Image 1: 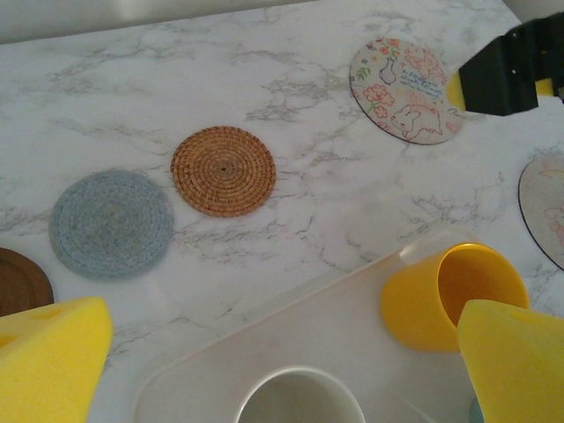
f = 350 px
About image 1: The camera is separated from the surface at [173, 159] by 13.9 inches.
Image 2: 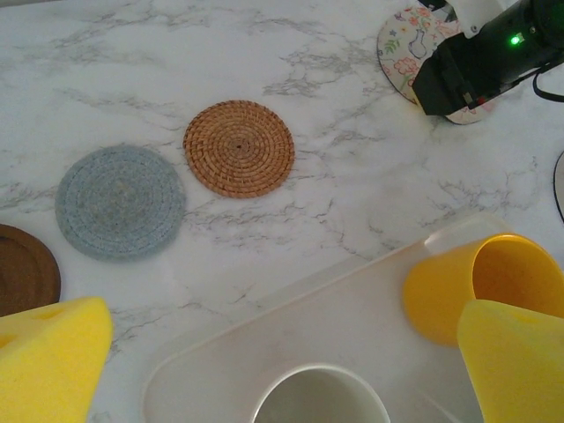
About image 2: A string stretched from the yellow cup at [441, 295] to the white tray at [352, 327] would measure 3.2 inches.
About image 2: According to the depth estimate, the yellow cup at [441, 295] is 10.2 inches from the camera.
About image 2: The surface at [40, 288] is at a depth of 10.2 inches.
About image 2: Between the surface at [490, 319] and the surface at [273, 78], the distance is 13.7 inches.
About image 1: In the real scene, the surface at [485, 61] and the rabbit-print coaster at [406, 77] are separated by 8.7 inches, point to point.
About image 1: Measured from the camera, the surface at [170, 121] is 14.8 inches away.
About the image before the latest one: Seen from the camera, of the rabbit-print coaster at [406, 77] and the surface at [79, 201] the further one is the rabbit-print coaster at [406, 77].
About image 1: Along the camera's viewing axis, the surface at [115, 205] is 12.6 inches out.
